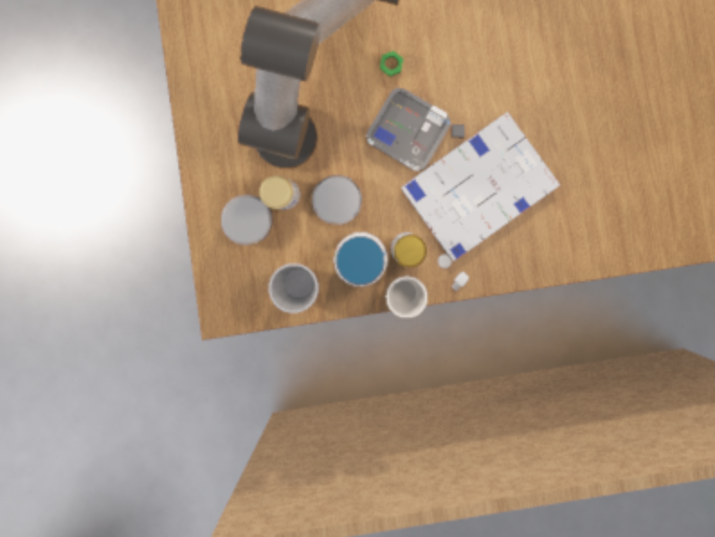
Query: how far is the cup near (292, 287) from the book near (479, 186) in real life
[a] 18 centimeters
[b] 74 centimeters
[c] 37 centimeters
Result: c
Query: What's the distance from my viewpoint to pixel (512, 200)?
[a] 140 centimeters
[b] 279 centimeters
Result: a
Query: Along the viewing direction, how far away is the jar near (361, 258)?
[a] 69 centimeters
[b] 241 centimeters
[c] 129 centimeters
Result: c
